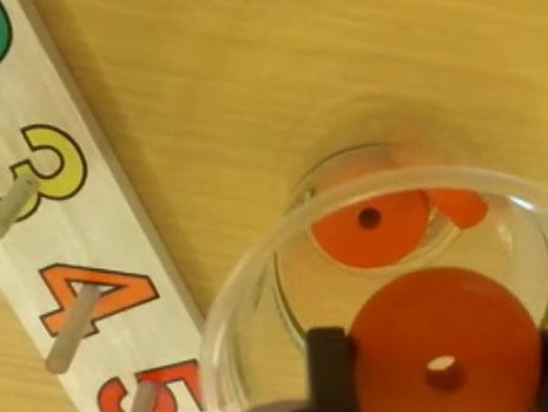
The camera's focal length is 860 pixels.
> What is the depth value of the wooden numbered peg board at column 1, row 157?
0.264 m.
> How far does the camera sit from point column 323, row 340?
0.156 m.
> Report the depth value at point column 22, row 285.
0.282 m.
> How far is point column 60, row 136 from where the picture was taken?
0.261 m.
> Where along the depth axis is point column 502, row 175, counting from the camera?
0.261 m.
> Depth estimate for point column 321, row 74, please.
0.264 m.
